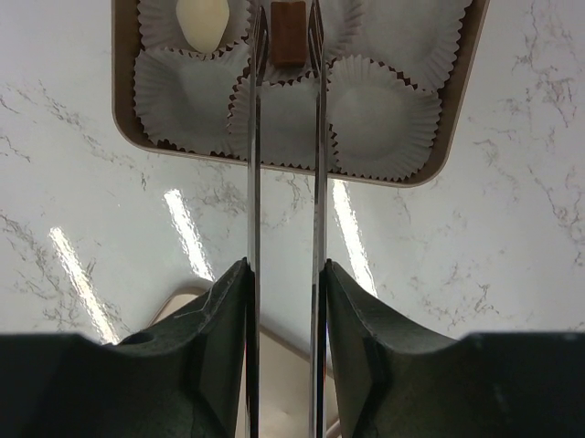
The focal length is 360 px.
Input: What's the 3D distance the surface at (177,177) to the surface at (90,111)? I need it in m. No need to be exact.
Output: approx. 0.07 meters
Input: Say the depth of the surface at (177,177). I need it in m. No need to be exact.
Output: approx. 0.26 meters
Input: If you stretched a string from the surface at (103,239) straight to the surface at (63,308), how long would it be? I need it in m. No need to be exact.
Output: approx. 0.07 meters
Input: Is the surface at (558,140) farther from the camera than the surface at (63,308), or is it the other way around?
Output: the surface at (63,308)
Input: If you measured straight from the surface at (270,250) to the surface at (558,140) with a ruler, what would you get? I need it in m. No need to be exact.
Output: approx. 0.22 meters
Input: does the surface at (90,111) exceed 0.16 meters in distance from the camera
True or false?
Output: true
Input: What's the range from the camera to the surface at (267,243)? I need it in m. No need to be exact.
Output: approx. 0.27 meters
